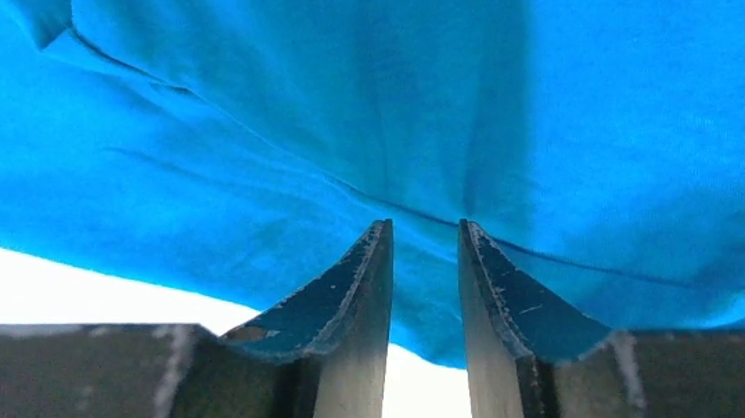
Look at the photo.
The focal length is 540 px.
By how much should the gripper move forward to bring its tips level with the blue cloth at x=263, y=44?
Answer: 4.0 cm.
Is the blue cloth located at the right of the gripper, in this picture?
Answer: No.
